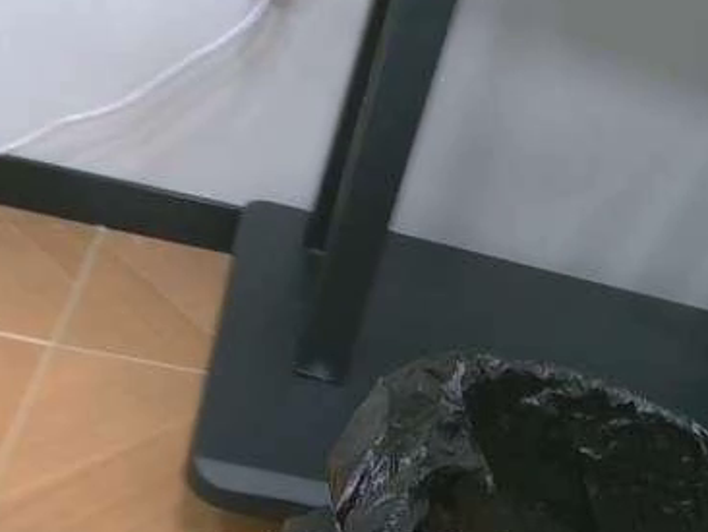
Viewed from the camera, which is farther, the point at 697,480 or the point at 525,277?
the point at 525,277

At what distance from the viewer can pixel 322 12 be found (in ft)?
2.583

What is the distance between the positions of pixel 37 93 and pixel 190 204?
0.640ft

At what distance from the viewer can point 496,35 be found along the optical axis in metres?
0.812

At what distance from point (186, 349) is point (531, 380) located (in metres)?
0.513

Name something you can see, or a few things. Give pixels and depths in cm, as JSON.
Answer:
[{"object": "bag liner", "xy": [598, 500], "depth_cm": 27.6}]

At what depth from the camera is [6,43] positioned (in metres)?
0.780

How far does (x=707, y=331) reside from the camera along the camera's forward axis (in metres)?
0.883

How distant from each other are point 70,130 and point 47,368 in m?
0.300

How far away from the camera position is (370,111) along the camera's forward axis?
1.762 feet

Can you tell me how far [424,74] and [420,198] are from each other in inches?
14.50

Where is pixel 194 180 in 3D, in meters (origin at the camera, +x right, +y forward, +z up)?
(-0.180, 0.867, 0.094)

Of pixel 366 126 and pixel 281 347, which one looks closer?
pixel 366 126

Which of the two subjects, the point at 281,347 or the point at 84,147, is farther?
the point at 84,147

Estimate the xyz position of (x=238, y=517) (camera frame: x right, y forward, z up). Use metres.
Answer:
(-0.089, 0.567, -0.194)

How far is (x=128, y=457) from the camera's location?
588 mm

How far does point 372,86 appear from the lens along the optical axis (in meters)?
0.537

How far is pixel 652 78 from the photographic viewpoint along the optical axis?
844mm
